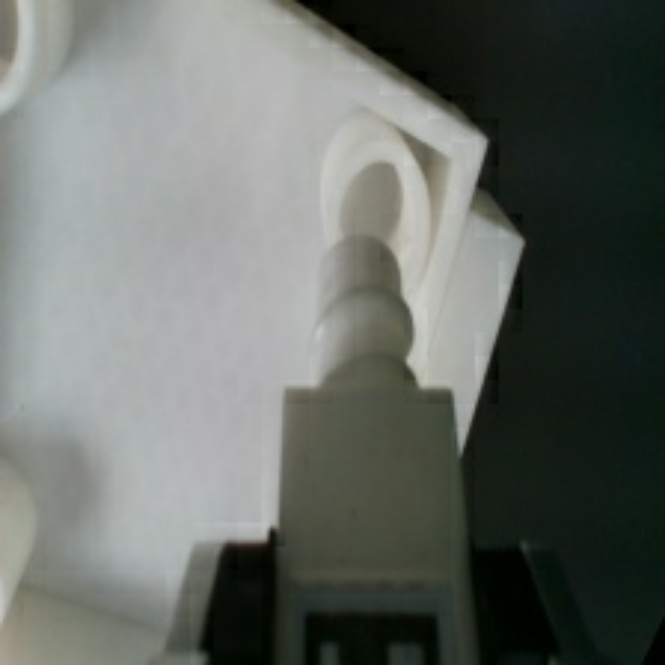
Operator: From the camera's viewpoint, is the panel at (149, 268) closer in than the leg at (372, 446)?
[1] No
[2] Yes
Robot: [1] No
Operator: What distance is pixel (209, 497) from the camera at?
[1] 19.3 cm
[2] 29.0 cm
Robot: [1] 19.3 cm
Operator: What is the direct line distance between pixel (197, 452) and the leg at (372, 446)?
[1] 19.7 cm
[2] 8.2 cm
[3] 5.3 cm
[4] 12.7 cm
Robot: [4] 12.7 cm
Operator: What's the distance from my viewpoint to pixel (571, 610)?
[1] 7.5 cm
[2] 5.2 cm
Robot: [1] 7.5 cm
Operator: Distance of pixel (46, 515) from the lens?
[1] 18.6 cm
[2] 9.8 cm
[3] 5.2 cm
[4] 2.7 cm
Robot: [1] 18.6 cm
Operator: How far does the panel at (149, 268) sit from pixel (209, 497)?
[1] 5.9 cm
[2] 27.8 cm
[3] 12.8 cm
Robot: [1] 5.9 cm
